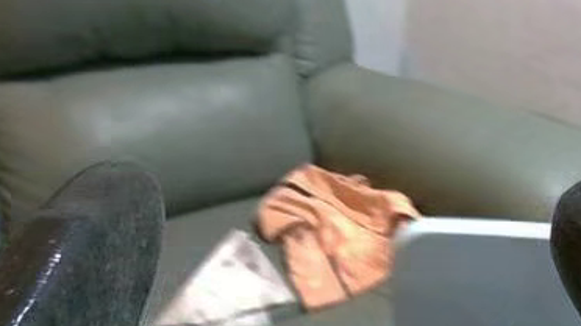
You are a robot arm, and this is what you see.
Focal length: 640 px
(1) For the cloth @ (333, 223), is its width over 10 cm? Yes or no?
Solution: yes
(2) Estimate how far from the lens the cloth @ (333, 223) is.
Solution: 91.6 cm
